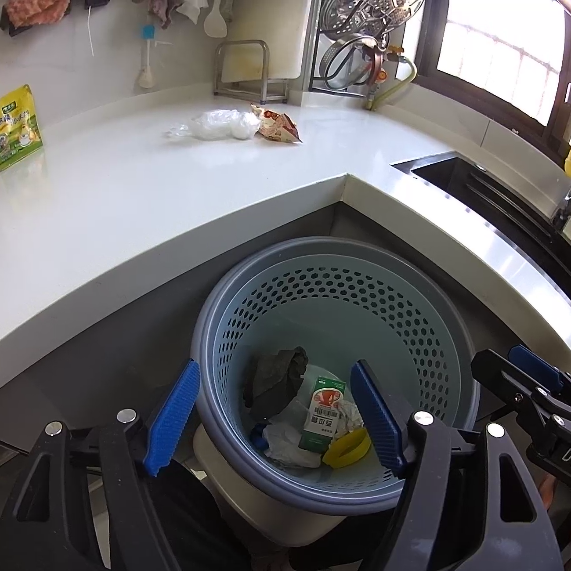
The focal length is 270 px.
(1) If someone viewed this photo upside down, would the dark grey rag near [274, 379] look lower than the snack wrapper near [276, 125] to them?
Solution: No
(2) Once the picture is rotated 180 degrees, which would have the larger top-origin y pixel value, the dark grey rag or the snack wrapper?
Solution: The snack wrapper
